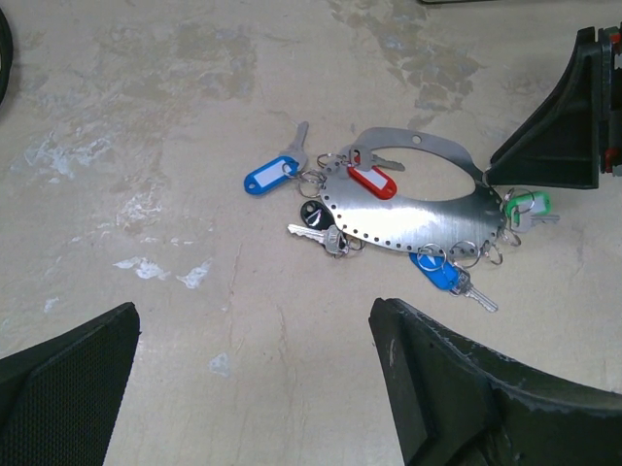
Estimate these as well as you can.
From the camera's perspective, should a hand pushing the red tag at (371, 179) sideways toward the gripper start on its right or left side?
[A] left
[B] right
B
Which side of the silvery dimpled key at (328, 237) is its near side to the gripper, right or left, as the camera sees it?
[A] left
[B] right
A
